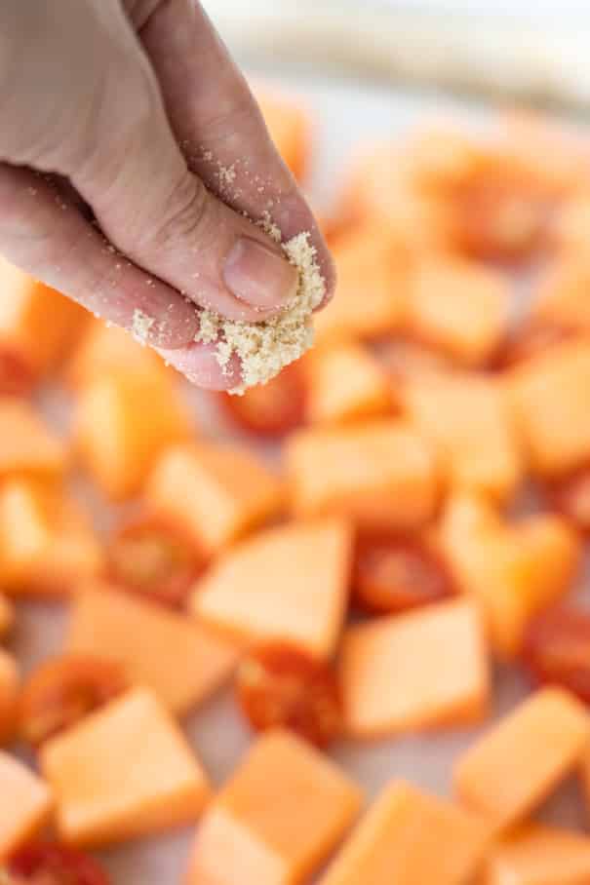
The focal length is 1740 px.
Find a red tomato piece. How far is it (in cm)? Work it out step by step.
Position in the image: (65, 695)
Endpoints: (19, 723), (117, 664)
Size in pixels = √((117 − 19)² + (723 − 664)²) = 114 px
Real size ≈ 2.2 cm
Depth = focal length × real size / size in pixels = 1740 × 2.2 / 114 = 33.6 cm
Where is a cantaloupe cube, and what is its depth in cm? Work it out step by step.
Position in the image: (123, 774)
Endpoints: (55, 795), (191, 752)
Size in pixels = √((191 − 55)² + (795 − 752)²) = 143 px
Real size ≈ 2.6 cm
Depth = focal length × real size / size in pixels = 1740 × 2.6 / 143 = 31.6 cm
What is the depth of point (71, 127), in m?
0.218
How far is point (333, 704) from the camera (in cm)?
33.8
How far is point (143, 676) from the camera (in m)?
0.344
